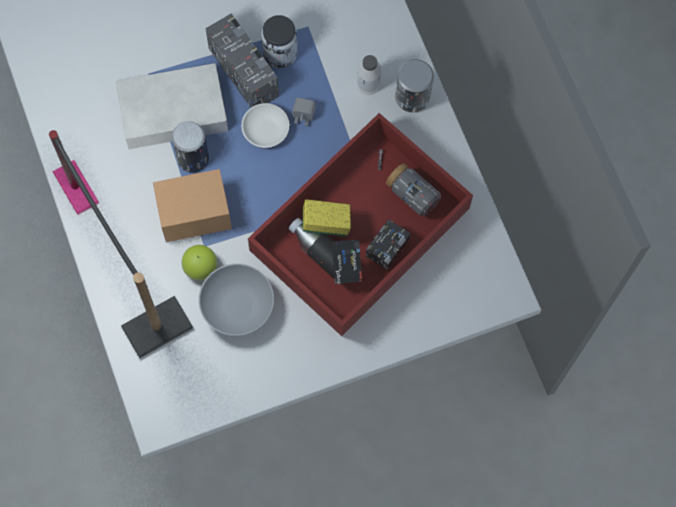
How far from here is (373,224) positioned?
3.006m

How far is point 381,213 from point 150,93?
53.7 centimetres

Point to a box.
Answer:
[388, 244]

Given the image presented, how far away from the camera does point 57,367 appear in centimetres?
387.9

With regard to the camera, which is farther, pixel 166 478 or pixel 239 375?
pixel 166 478

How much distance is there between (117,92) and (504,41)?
0.825 m

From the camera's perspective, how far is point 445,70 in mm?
3729

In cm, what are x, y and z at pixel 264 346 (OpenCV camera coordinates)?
(-14.5, 18.5, 292.3)

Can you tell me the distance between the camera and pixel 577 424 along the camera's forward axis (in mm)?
3847

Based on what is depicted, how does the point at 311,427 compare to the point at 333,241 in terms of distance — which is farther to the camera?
the point at 311,427

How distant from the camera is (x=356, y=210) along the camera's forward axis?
301.5 cm

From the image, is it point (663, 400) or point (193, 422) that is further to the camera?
point (663, 400)

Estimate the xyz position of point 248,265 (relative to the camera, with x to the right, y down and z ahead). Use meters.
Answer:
(-0.177, 0.024, 2.928)

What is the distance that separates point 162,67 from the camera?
10.228 ft

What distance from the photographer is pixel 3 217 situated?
401.2cm

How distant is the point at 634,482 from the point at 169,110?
1.618m

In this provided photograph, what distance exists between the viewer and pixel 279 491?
3.780 m

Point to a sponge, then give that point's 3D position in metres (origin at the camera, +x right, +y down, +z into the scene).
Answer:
[326, 218], at (-0.023, -0.070, 2.927)

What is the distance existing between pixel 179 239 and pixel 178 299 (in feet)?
0.416
